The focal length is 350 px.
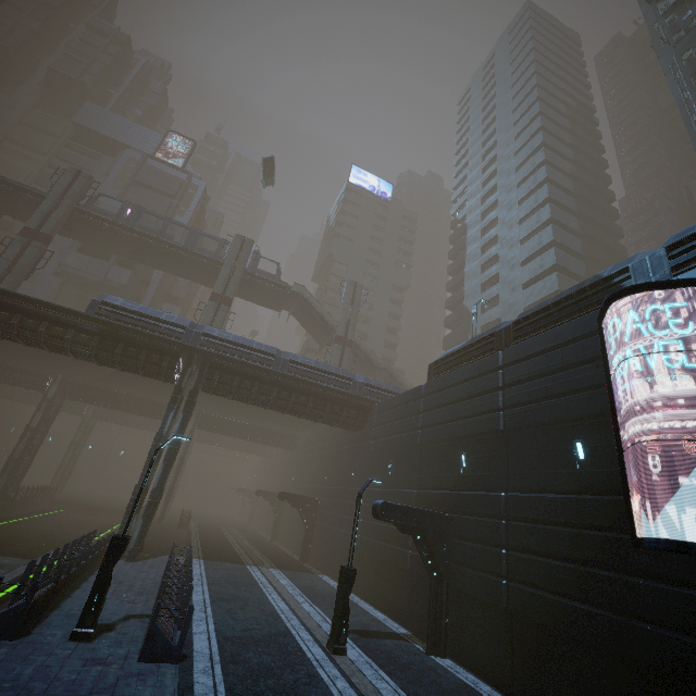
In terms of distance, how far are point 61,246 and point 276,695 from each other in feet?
181

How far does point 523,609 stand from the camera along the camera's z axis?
36.1 ft

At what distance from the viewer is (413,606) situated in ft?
52.2

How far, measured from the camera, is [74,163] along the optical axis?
173 feet

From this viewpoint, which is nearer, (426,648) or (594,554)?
(594,554)

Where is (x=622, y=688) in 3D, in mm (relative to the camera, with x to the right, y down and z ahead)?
(6633, 8235, 8406)

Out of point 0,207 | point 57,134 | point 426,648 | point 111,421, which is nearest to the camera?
point 426,648

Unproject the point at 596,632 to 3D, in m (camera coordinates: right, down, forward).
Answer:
(6.47, 7.41, 9.06)

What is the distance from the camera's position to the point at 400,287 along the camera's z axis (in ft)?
218

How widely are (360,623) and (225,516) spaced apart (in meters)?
56.2

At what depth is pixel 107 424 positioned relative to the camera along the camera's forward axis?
65.4 metres

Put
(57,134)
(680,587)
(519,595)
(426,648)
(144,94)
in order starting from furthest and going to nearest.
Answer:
(144,94)
(57,134)
(426,648)
(519,595)
(680,587)

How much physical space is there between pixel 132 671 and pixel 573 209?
1881 inches

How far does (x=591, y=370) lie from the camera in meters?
11.4

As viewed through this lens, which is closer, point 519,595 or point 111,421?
point 519,595

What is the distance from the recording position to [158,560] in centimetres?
1997

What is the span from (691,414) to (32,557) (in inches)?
1225

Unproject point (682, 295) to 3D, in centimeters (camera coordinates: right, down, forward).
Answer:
(929, -146, 966)

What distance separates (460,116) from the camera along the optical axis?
215 feet

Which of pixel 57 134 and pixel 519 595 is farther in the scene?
pixel 57 134

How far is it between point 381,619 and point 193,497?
65212 millimetres

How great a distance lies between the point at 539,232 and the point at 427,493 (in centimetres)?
3153

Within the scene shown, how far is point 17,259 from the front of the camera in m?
29.9
